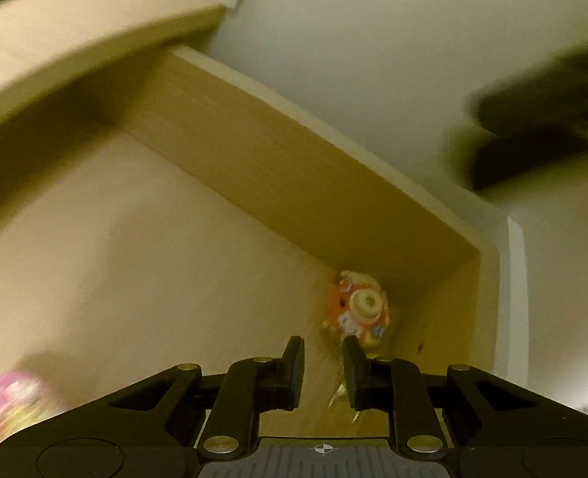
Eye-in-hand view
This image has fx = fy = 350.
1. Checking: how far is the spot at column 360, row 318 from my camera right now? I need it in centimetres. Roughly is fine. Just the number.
24
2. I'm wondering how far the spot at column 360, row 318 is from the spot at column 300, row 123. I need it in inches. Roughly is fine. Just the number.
5
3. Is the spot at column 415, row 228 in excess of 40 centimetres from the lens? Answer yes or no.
No
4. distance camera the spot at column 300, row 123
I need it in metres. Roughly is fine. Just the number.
0.21
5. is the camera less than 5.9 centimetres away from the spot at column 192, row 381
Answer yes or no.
No
